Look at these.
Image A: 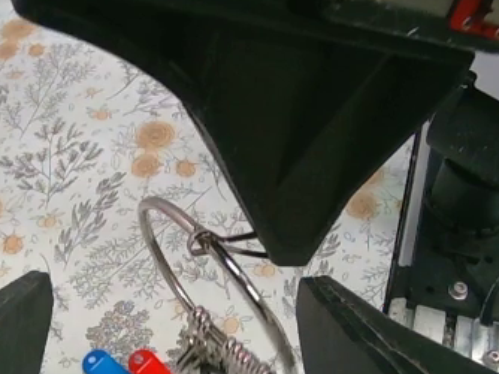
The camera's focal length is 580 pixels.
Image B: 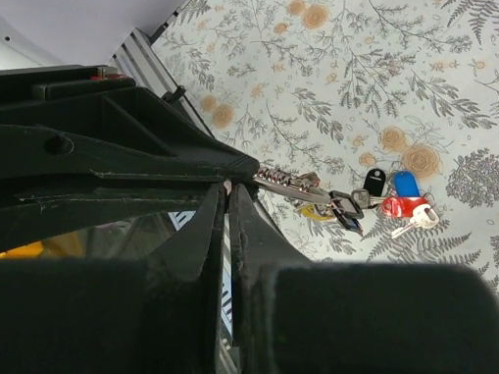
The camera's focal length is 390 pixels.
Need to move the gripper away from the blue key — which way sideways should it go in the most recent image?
left
